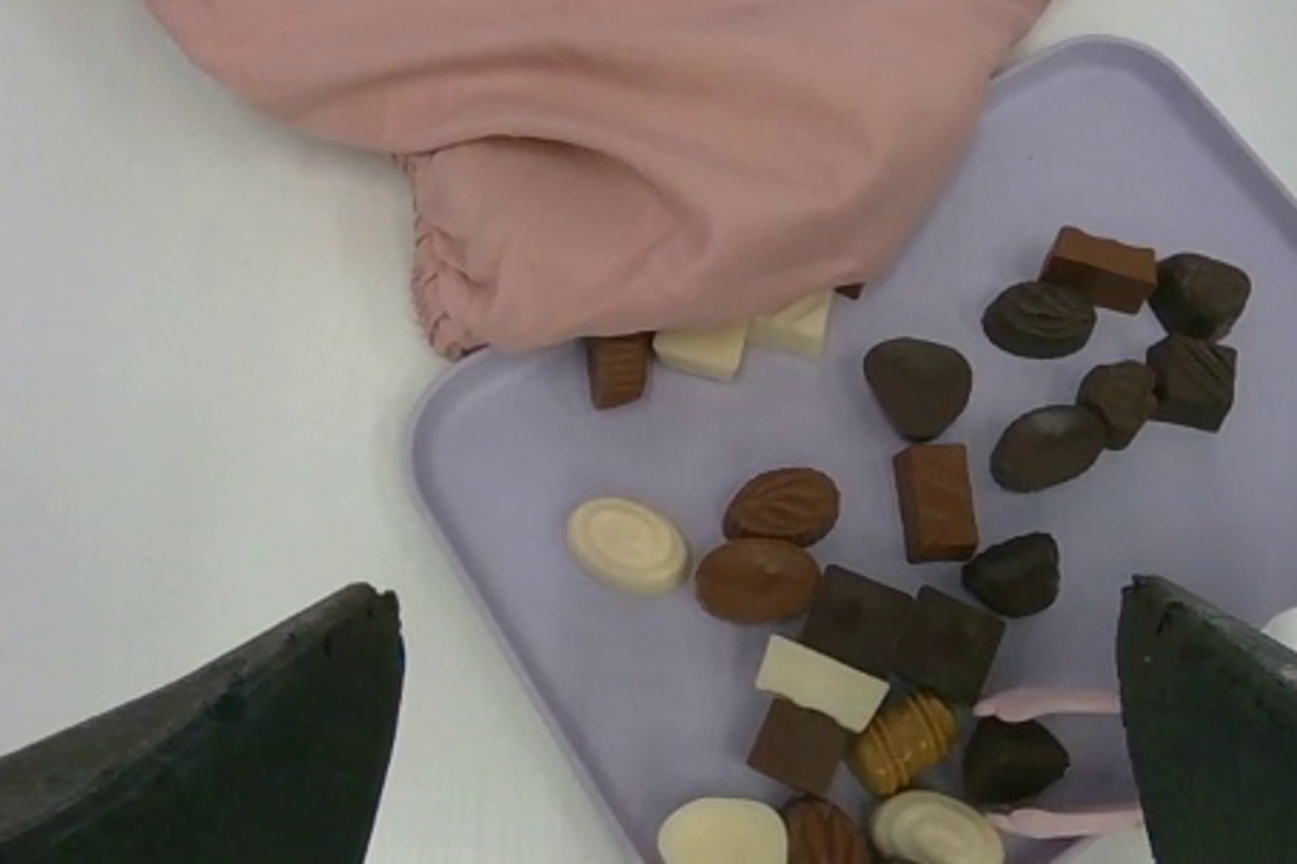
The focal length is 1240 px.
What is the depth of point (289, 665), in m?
0.11
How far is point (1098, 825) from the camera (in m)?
0.34
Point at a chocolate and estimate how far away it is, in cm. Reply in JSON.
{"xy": [916, 372], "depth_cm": 37.8}
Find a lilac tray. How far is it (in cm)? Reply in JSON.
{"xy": [1110, 152], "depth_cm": 44.0}
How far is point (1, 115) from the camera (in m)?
0.41
